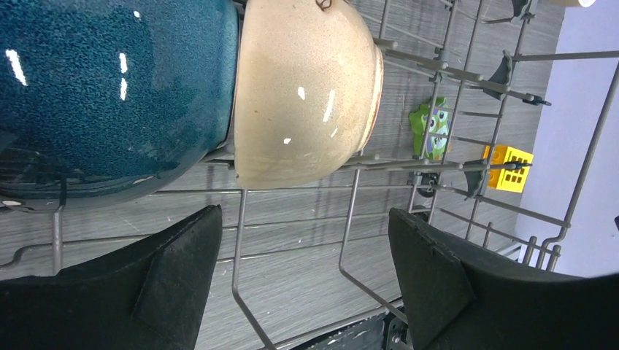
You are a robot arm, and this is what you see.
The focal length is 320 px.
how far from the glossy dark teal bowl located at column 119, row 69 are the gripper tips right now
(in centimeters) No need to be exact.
~9cm
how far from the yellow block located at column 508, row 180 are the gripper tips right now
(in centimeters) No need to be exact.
~45cm
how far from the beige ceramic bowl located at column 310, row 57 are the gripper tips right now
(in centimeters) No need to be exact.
~7cm
